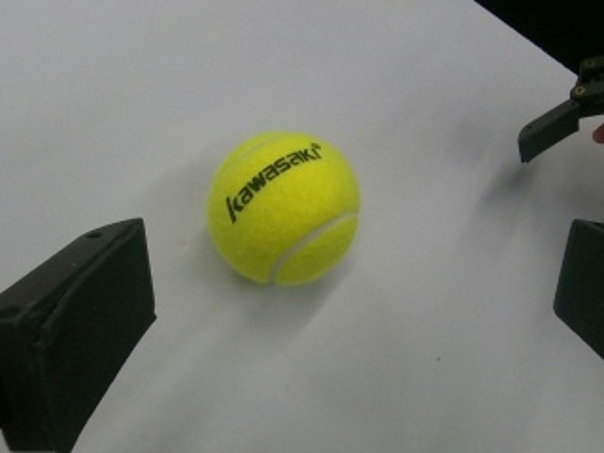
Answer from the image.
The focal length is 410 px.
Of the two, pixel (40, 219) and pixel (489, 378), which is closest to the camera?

pixel (40, 219)

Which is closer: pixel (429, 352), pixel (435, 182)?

pixel (429, 352)

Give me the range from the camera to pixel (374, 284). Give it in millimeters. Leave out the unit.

217

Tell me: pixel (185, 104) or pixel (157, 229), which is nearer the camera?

pixel (157, 229)

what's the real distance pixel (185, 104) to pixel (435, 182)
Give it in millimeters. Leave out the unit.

163

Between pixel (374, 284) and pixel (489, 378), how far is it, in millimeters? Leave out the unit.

77

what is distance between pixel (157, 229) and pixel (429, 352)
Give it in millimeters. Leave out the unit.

148

